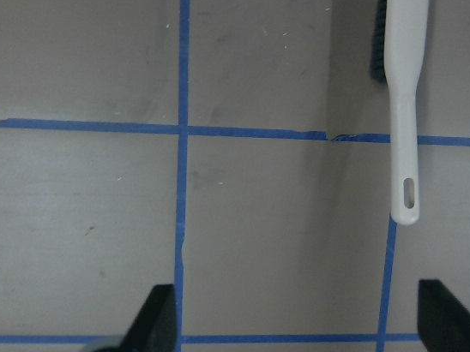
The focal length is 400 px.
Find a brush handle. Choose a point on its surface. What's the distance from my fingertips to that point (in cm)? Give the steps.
Where the fingertips would meet: pixel (293, 291), depth ≈ 16.0 cm
Brush handle: pixel (404, 168), depth ≈ 36.0 cm
Ahead = object depth - fingertip depth = 36.0 - 16.0 = 20.0 cm
Right of the fingertips ≈ 11.5 cm
Down from the fingertips ≈ -3.9 cm
Straight-line distance = √(ahead² + right² + down²) = √(20.0² + 11.5² + (-3.9)²) = 23.4 cm
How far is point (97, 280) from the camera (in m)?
0.43
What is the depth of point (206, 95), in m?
0.41
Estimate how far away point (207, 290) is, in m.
0.45
